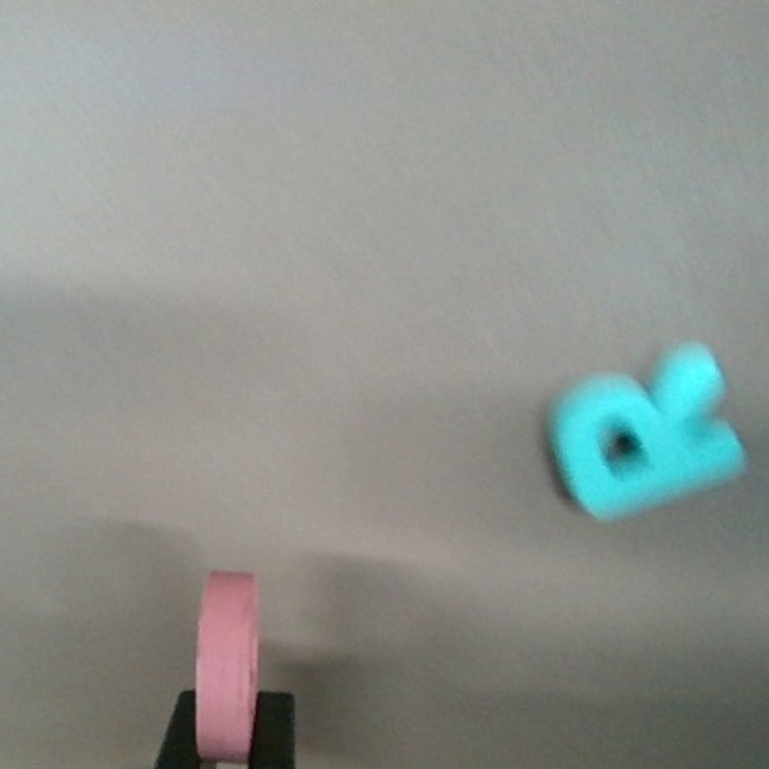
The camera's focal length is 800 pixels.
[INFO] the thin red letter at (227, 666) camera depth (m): 0.135
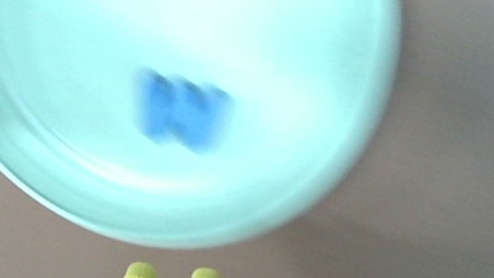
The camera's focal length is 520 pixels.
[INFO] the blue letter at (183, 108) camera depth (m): 0.236
